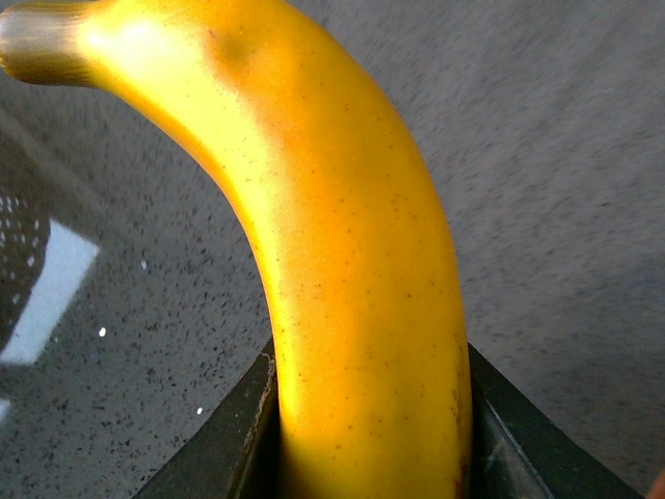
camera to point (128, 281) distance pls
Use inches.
8.3 in
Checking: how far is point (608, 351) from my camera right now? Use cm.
19.9 cm
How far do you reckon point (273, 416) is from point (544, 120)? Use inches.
9.8 in
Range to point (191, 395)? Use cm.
19.4 cm
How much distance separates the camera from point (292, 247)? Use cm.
6.7 cm
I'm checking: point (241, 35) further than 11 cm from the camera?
Nope
